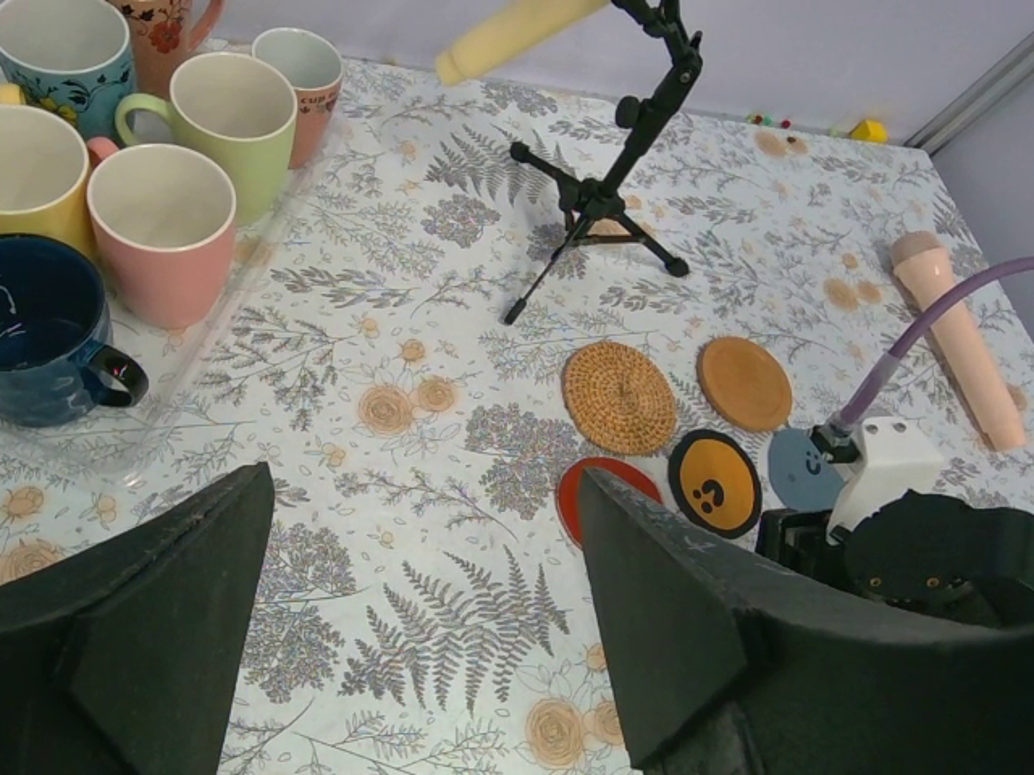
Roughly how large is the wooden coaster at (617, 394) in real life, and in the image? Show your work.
True size ~ 9.9 cm
Opposite edges: (584, 347), (653, 451)
Size in pixels = sqrt((653 - 584)**2 + (451 - 347)**2) = 125 px
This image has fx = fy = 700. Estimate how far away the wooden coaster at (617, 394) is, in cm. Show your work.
Depth = focal length * true size / size in pixels = 700 * 9.9 / 125 = 55.4 cm
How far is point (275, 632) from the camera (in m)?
0.413
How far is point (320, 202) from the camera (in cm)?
56.8
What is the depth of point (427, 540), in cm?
46.4
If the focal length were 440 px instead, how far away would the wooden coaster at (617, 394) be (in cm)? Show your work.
Depth = focal length * true size / size in pixels = 440 * 9.9 / 125 = 34.8 cm
